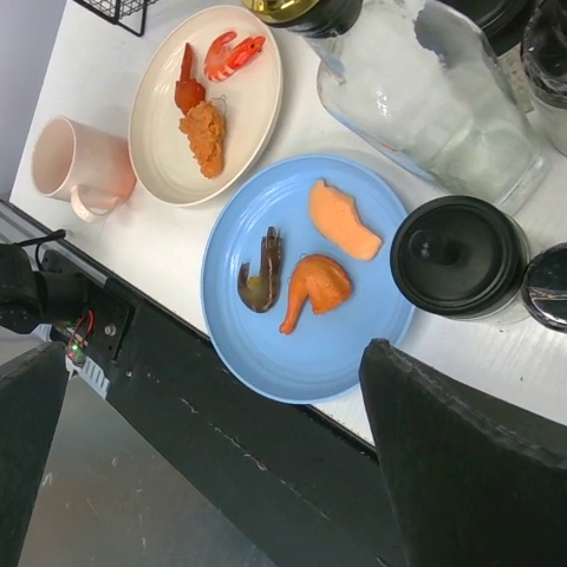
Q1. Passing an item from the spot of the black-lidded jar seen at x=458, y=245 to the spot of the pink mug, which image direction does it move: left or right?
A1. left

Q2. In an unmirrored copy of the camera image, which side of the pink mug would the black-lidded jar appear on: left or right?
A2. right

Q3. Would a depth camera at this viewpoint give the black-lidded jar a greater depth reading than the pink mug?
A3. no

